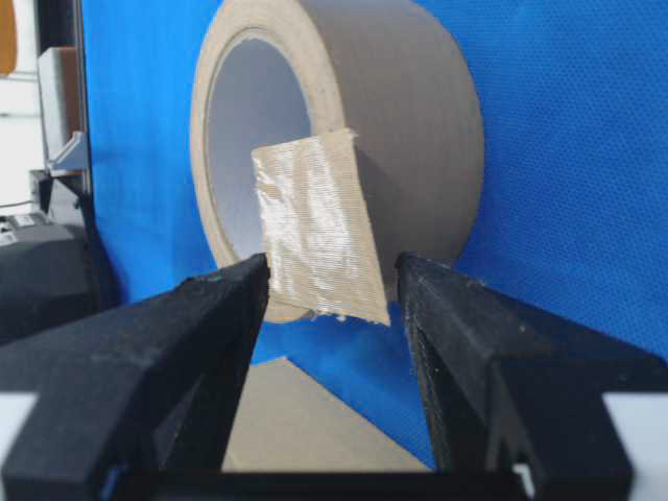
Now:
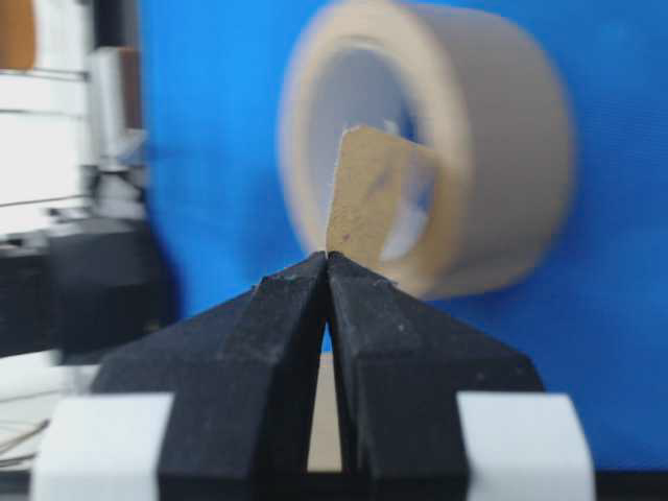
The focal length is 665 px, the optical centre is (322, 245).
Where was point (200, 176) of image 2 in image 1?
[137, 181]
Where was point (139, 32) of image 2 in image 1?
[79, 31]
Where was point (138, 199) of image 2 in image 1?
[81, 206]
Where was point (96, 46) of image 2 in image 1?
[45, 46]
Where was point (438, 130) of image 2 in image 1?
[323, 130]
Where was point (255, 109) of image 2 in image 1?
[183, 109]
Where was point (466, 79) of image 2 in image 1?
[354, 72]
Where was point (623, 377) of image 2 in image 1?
hidden
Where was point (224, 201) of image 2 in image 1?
[159, 208]
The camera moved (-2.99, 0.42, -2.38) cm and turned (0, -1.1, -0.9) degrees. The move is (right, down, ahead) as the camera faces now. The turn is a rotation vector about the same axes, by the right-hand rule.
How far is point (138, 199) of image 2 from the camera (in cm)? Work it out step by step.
Same point in image 1: (81, 206)
Lens distortion: small
Without the rotation = (81, 206) rotated by (0, 1.1, 0.9) degrees = (96, 203)
Parallax in x = 96 - 138 = -42 px
Pixels from centre = 96 - 322 = -226 px
Depth = (focal length * move right - pixels from centre * move ahead) / parallax = (665 * (-2.99) - (-226) * (-2.38)) / (-42) = (-1988.35 - 537.88) / (-42) = -2526.23 / (-42) = 60.1 cm
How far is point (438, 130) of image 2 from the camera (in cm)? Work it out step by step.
Same point in image 1: (323, 130)
Lens distortion: small
Without the rotation = (323, 130) rotated by (0, 1.1, 0.9) degrees = (338, 130)
Parallax in x = 338 - 438 = -100 px
Pixels from centre = 338 - 322 = 16 px
Depth = (focal length * move right - pixels from centre * move ahead) / parallax = (665 * (-2.99) - 16 * (-2.38)) / (-100) = (-1988.35 - (-38.08)) / (-100) = -1950.27 / (-100) = 19.5 cm
